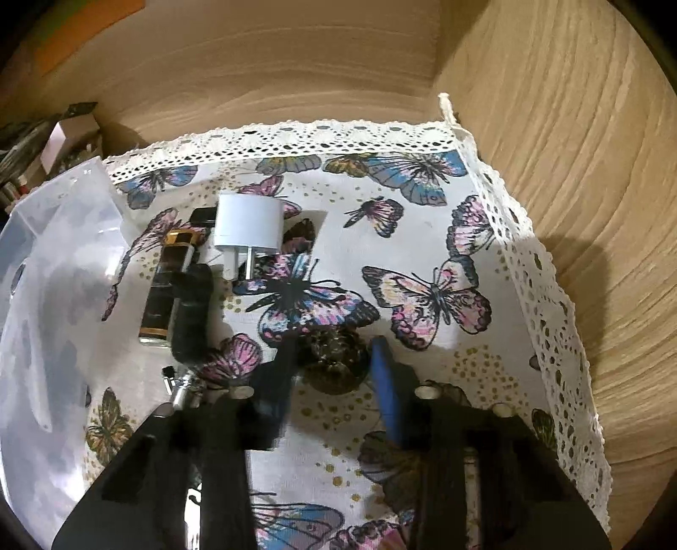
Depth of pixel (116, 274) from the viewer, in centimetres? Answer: Approximately 14.5 cm.
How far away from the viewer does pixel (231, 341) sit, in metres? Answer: Depth: 0.127 m.
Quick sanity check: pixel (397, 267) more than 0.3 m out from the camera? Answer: No.
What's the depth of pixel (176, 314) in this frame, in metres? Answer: Maybe 0.126 m.
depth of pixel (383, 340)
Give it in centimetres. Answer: Roughly 11.4 cm from the viewpoint.
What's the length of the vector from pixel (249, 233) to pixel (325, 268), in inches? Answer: Just about 1.9 in.
